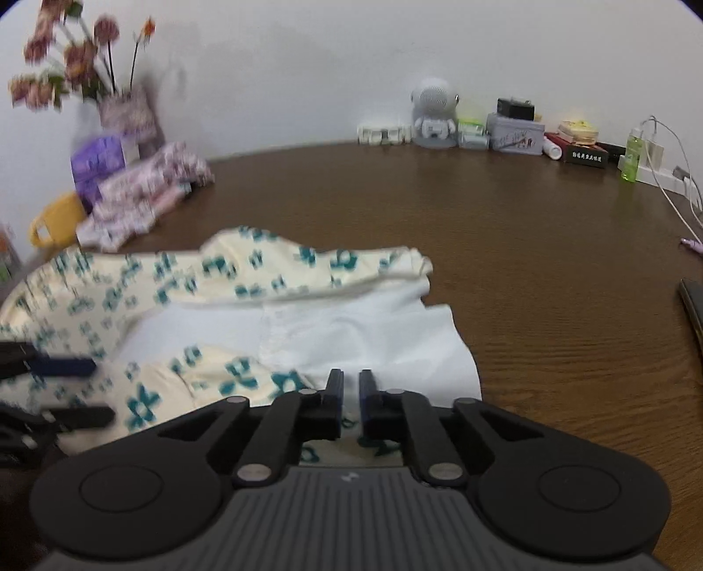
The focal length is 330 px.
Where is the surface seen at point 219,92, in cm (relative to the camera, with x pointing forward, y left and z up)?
(58.0, 29.0, 45.3)

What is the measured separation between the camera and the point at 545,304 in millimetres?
224

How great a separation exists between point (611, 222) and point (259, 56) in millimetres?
684

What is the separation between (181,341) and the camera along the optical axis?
229 mm

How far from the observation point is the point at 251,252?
0.278 m

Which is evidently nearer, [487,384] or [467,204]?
[487,384]

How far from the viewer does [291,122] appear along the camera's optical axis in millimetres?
617

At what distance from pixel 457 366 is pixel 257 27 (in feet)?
2.312

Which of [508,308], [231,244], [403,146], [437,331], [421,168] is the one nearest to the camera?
[437,331]

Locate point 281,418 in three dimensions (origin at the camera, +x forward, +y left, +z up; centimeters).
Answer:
(8.0, 1.8, -3.1)

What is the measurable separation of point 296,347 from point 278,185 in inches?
12.89

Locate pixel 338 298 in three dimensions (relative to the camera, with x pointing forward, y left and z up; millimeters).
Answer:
(234, 9, 0)

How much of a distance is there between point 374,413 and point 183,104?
81.0cm

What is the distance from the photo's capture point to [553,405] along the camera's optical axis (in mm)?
162

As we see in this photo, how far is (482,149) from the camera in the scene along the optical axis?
524mm

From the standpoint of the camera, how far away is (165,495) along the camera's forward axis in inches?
1.75

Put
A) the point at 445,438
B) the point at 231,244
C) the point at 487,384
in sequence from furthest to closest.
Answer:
the point at 231,244 → the point at 487,384 → the point at 445,438

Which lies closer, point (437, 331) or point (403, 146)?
point (437, 331)

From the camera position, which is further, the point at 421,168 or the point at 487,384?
the point at 421,168

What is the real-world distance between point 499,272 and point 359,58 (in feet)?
1.707

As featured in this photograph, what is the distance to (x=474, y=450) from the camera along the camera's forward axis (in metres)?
0.070

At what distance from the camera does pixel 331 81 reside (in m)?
0.549

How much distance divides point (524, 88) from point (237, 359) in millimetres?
676
